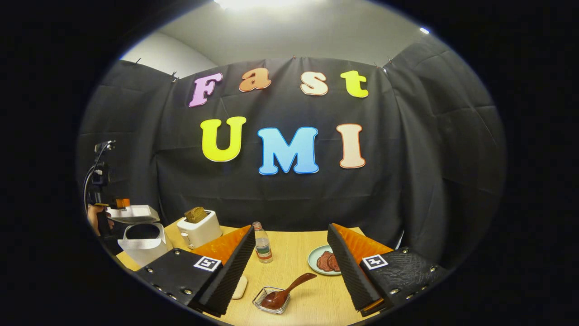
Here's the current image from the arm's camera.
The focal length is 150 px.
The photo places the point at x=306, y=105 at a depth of 31.5 in.
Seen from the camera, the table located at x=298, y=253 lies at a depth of 20.0 in.
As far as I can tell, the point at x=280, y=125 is 31.9 in from the camera.
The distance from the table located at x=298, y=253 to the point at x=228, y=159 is 27.4 in.
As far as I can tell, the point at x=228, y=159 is 32.5 in from the camera.
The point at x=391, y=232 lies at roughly 27.4 in from the camera.
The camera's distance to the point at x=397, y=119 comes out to 28.7 in.
